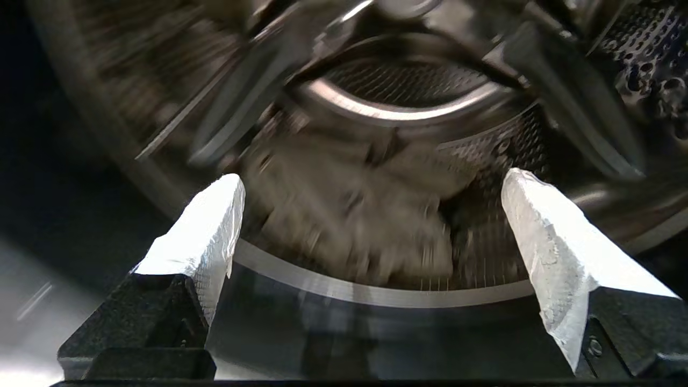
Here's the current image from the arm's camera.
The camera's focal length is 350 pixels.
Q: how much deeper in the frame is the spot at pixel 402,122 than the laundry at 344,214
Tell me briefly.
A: The spot at pixel 402,122 is 17.1 centimetres farther back.
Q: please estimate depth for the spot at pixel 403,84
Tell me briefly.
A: Estimated at 59.4 centimetres.
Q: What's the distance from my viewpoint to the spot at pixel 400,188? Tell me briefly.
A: It's roughly 46.5 centimetres from the lens.
